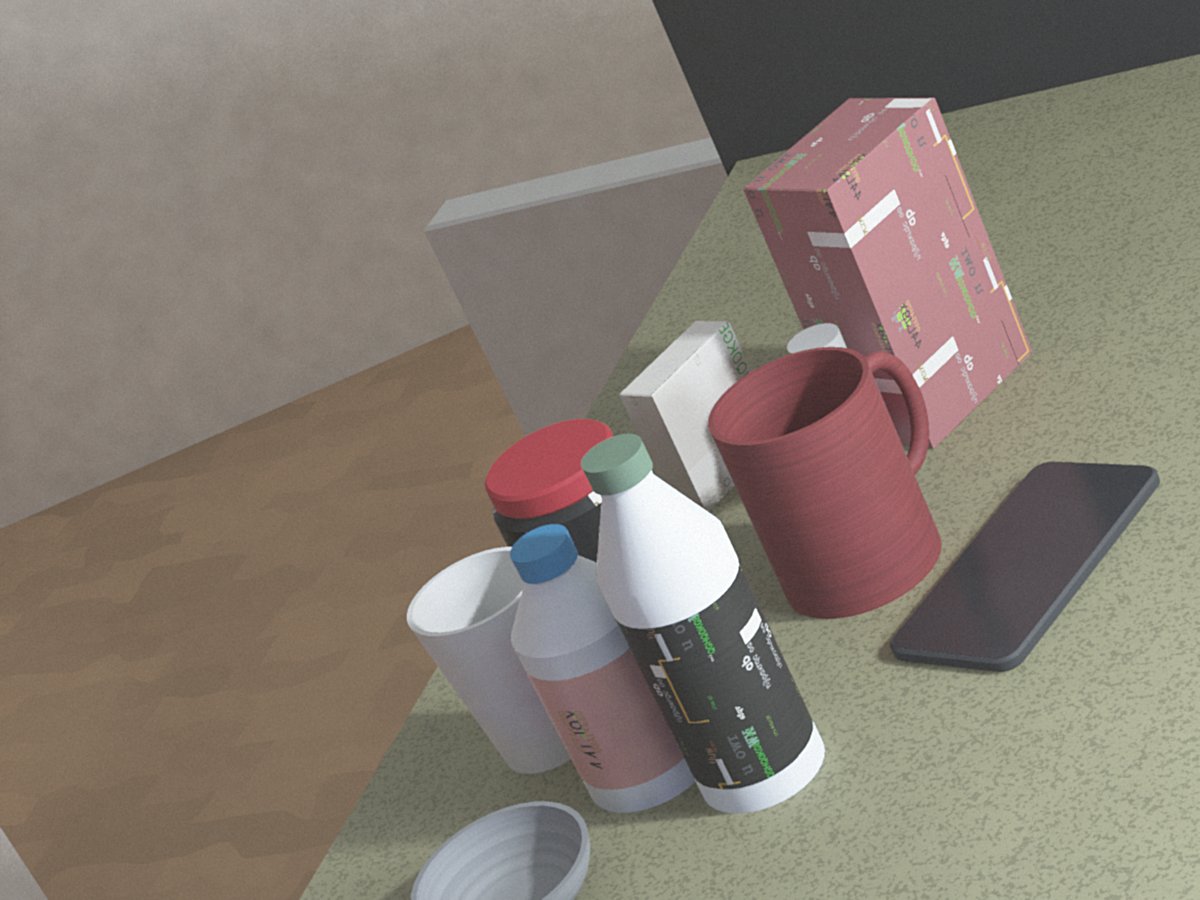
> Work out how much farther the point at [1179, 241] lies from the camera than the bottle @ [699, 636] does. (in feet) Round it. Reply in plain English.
The front-to-back separation from the bottle @ [699, 636] back to the point at [1179, 241] is 1 ft.
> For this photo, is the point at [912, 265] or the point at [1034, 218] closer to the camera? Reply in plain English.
Between the point at [912, 265] and the point at [1034, 218], the one more in the foreground is the point at [912, 265].
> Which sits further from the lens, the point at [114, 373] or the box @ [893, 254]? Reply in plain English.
Comparing how far the box @ [893, 254] and the point at [114, 373] are from the camera, the farther is the point at [114, 373].
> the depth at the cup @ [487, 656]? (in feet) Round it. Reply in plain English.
The camera sees the cup @ [487, 656] at a depth of 4 ft.
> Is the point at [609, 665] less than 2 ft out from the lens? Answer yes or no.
no
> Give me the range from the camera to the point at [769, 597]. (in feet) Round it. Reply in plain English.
As far as I can tell, the point at [769, 597] is 5 ft from the camera.
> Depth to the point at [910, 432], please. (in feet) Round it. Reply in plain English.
As far as I can tell, the point at [910, 432] is 5 ft from the camera.
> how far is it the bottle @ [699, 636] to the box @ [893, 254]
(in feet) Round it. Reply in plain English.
In the real scene, the bottle @ [699, 636] and the box @ [893, 254] are separated by 1 ft, point to point.
